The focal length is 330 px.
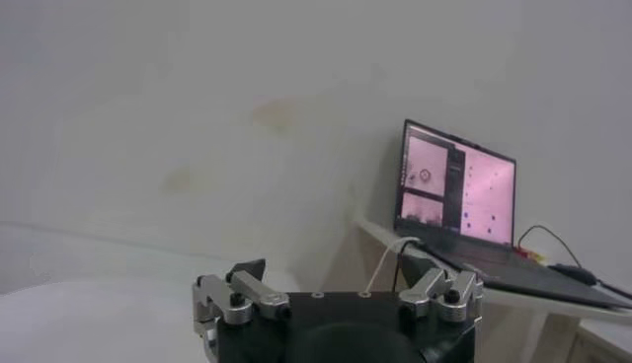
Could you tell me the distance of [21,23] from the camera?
53.6cm

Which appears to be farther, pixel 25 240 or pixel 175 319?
pixel 25 240

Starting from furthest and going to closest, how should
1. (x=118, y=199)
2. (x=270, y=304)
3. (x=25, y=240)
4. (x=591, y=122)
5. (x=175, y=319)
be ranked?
1. (x=591, y=122)
2. (x=118, y=199)
3. (x=25, y=240)
4. (x=175, y=319)
5. (x=270, y=304)

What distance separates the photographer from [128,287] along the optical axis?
0.452 metres

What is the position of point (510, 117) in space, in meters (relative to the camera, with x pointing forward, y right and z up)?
(0.889, 0.527, 0.192)

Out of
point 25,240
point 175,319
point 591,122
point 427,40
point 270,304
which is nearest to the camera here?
point 270,304

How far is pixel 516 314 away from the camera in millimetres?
905

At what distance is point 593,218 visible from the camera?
3.460ft

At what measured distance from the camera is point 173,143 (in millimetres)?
630

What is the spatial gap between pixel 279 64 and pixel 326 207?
327mm

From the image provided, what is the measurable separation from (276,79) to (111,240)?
451mm

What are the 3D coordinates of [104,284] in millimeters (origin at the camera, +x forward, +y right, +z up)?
(431, -287, -130)

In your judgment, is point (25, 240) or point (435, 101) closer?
point (25, 240)

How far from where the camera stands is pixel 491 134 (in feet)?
2.879

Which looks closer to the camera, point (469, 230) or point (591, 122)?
point (469, 230)

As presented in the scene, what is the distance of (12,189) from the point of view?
1.842ft

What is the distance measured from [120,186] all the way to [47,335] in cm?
32.8

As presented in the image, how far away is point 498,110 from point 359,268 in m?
0.563

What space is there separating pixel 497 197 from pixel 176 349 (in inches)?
31.02

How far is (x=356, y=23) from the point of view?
27.73 inches

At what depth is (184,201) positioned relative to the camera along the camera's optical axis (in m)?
0.654

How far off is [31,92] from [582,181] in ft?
4.623

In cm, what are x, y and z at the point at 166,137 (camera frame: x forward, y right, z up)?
(62.5, -29.4, 9.7)
